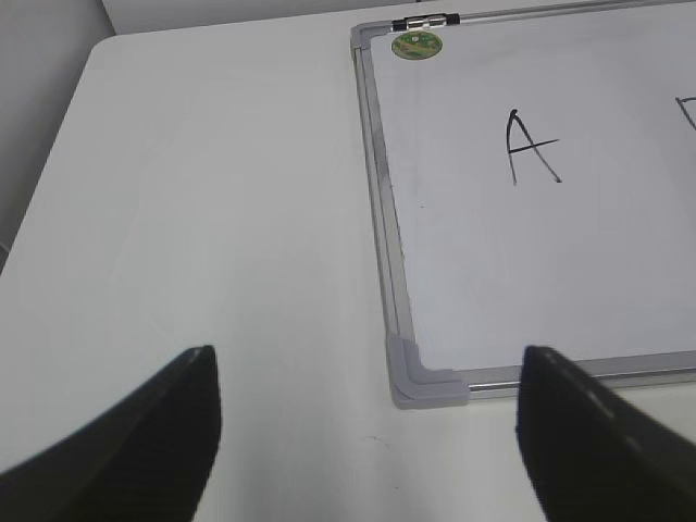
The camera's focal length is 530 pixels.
> Looking at this photo, what's the depth of the small black clip at pixel (x=424, y=20)? Measure in centimetres.
62.0 cm.
> Looking at this photo, what's the depth of the white table at pixel (x=219, y=218)? Measure in centimetres.
46.4 cm.
> Looking at this photo, what's the depth of the black stroke at pixel (x=682, y=104)? Measure in centimetres.
50.1 cm.
